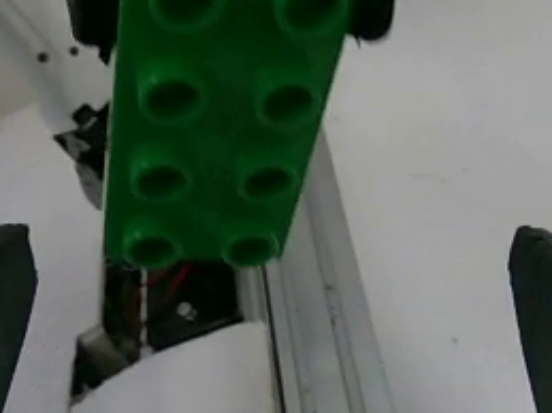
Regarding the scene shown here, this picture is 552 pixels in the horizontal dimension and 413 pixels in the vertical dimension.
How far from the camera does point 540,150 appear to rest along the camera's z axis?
22.14 inches

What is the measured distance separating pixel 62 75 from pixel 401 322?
257 millimetres

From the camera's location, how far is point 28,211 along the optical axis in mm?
769

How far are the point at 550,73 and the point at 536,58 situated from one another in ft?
0.074

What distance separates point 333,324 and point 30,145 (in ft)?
1.445

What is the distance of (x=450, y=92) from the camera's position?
64.3cm

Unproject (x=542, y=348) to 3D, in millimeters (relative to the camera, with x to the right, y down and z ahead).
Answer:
(41, 22, 129)

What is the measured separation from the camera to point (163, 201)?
128 millimetres

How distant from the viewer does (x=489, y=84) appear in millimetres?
630

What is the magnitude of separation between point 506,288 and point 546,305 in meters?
0.387

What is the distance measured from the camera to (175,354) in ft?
1.841

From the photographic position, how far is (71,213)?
0.740 m

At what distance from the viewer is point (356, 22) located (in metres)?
0.117

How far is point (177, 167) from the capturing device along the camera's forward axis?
123 mm

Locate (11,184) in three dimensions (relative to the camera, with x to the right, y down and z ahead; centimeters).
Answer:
(-25.4, -2.3, 81.4)

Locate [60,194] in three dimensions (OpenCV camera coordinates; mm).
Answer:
(-195, -12, 767)

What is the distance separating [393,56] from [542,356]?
0.600 metres

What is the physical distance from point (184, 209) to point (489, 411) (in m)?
0.362

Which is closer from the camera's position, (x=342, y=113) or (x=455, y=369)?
(x=455, y=369)
